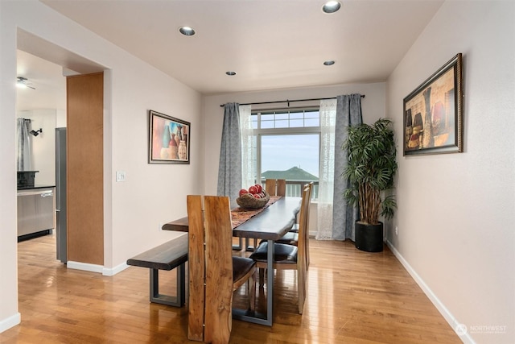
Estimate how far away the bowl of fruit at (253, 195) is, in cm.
256.4
